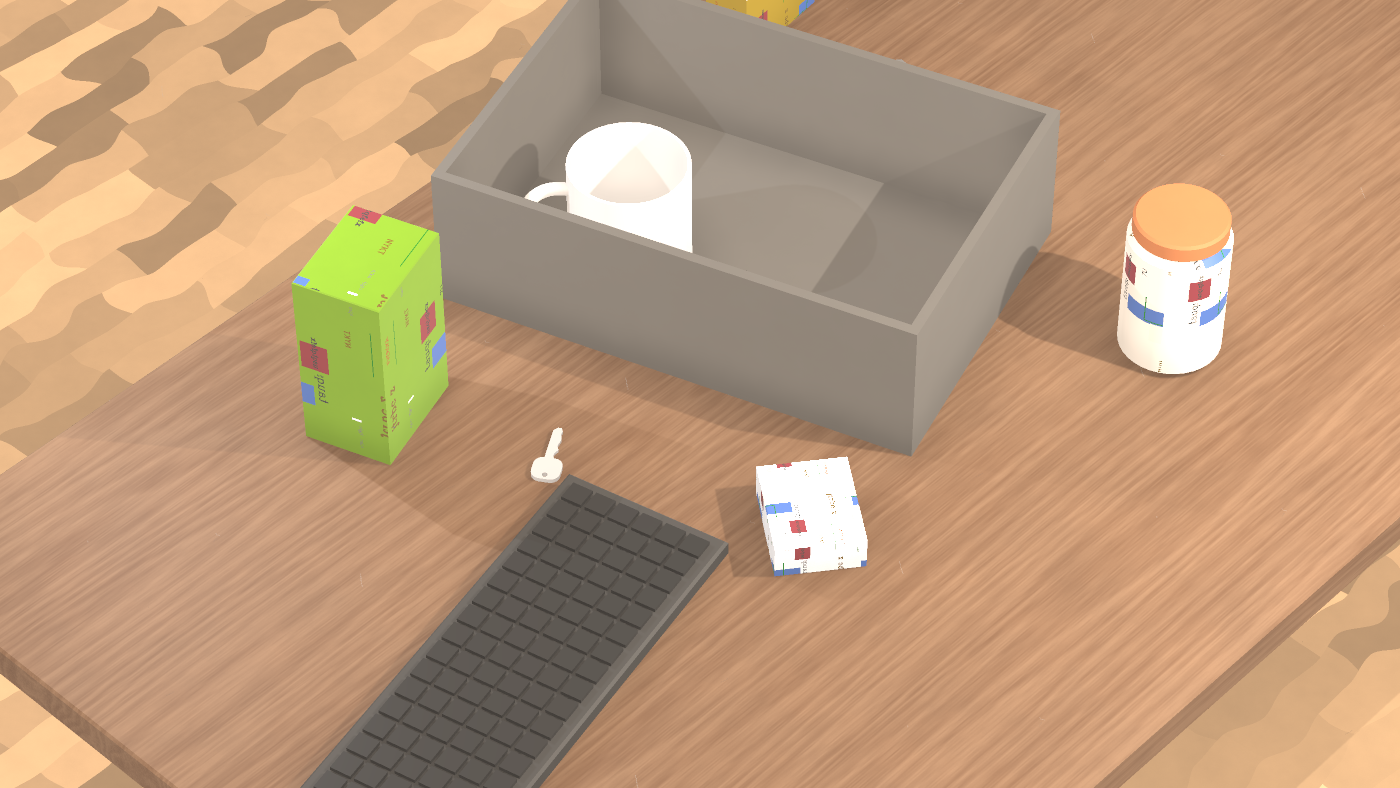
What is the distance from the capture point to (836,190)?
320.2cm

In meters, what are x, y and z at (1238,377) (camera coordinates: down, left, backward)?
(-0.012, -0.389, -3.063)

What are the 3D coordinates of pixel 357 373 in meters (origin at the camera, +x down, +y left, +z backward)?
(-0.014, 0.238, -2.950)

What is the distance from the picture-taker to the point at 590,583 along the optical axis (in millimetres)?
2903

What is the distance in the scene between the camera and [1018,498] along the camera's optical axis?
2.98m

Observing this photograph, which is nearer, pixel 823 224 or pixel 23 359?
pixel 823 224

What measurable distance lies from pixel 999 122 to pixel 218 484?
2.066 feet

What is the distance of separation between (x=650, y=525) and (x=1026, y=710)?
0.30 meters

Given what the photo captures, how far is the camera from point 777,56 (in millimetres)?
3170

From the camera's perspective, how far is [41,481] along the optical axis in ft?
9.82

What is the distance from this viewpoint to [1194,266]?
9.799ft

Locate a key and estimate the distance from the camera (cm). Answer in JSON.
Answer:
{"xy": [549, 462], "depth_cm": 300.0}

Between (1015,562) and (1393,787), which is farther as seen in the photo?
(1393,787)

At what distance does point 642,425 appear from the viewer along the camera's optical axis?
3.03m

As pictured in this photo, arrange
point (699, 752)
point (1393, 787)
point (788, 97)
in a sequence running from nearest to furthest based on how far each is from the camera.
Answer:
point (699, 752) → point (788, 97) → point (1393, 787)

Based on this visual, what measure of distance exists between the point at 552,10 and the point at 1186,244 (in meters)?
1.71

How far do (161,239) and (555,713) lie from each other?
1.62 metres

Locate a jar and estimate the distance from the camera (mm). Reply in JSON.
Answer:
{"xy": [1175, 279], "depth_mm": 2992}

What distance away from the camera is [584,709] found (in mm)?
2823
